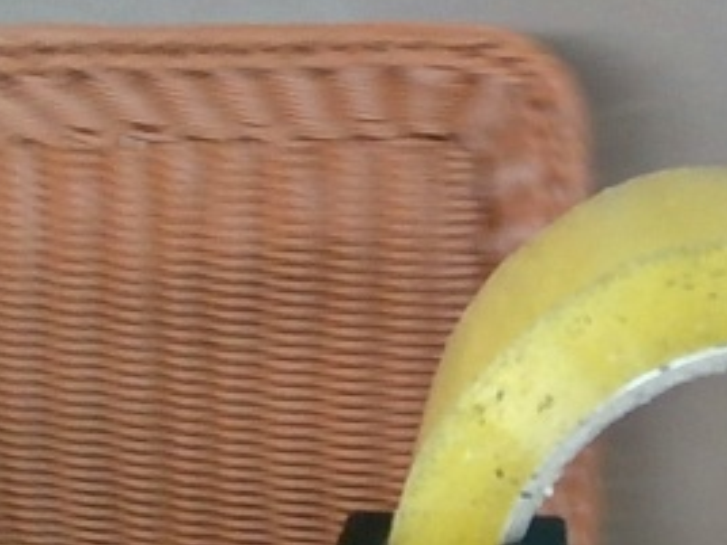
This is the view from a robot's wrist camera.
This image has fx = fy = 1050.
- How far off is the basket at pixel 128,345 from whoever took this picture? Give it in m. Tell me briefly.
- That's 0.435m.
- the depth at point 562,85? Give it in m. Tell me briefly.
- It's about 0.328m away.
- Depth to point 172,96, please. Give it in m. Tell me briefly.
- 0.386m or so.
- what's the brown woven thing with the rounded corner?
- a wicker basket or tray
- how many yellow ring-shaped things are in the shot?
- There's just one, partly cut off by the edge.
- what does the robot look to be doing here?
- moving a roll of tape
